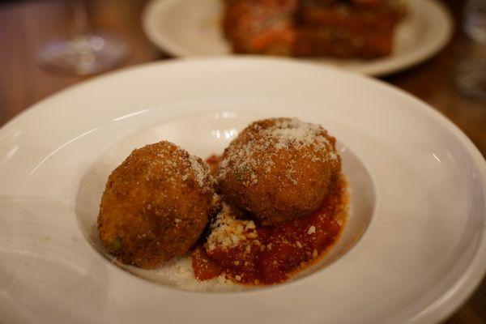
will need to grip the fried rice ball at pixel <155, 206>, how wide is it
Tell me briefly.
6.2 centimeters wide.
